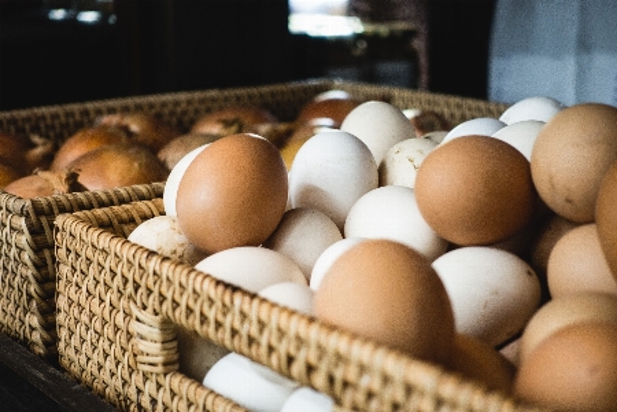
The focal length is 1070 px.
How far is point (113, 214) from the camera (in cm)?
53.2
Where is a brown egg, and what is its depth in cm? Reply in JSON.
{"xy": [388, 300], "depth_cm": 37.9}
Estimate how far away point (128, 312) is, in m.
0.46
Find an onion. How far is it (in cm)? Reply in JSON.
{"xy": [118, 166], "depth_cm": 63.4}
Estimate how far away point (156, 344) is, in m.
0.45
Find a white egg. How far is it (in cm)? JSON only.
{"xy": [488, 291], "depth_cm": 44.7}
